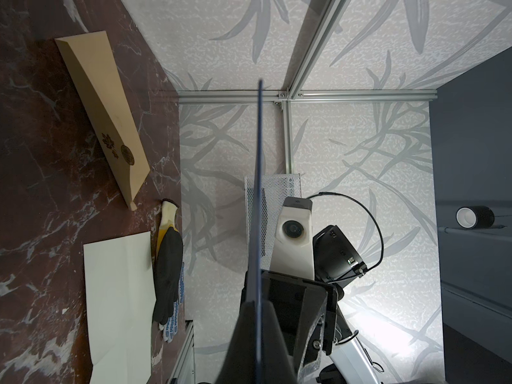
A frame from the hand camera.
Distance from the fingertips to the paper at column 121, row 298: 314 mm.
